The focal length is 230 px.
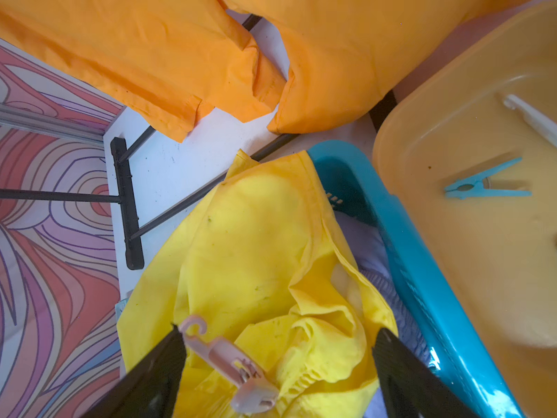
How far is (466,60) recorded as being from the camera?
0.169 meters

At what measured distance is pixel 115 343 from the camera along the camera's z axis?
62.9cm

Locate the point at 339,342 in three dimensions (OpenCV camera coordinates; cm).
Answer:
(3.6, 7.3, 13.6)

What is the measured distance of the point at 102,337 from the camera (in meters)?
0.612

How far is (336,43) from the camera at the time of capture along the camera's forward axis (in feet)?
0.559

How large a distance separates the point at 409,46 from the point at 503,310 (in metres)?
0.214

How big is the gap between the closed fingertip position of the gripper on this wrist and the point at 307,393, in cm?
7.7

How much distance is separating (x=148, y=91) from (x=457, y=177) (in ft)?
1.400

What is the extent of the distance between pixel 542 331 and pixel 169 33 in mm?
458

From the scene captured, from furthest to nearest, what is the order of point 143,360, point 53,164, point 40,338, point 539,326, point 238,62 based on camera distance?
1. point 53,164
2. point 40,338
3. point 238,62
4. point 539,326
5. point 143,360

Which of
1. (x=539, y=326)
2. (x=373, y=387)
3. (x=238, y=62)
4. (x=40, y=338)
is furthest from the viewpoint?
(x=40, y=338)

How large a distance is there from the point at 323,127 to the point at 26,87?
2.335ft

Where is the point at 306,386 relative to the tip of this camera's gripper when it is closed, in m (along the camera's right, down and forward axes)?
(0.016, 0.052, 0.050)

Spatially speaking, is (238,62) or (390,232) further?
(238,62)

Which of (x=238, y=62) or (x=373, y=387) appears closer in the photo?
(x=373, y=387)

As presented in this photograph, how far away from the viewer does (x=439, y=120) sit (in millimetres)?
222

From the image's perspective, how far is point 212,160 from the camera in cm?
42.1

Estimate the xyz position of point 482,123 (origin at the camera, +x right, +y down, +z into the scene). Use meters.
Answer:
(0.184, -0.072, 0.209)

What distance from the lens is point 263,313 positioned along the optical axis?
19.0cm

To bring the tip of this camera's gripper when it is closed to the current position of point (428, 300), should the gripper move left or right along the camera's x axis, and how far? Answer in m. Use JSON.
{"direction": "right", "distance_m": 0.091}

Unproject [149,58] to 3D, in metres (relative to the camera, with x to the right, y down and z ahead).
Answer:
(-0.165, -0.179, 0.300)

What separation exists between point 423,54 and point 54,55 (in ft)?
1.321

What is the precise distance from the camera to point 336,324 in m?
0.143

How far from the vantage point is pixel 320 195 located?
17.9 centimetres

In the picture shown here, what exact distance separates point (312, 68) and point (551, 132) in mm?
201

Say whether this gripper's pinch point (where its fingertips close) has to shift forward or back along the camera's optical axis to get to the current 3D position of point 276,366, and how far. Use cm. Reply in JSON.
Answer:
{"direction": "forward", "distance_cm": 5.1}
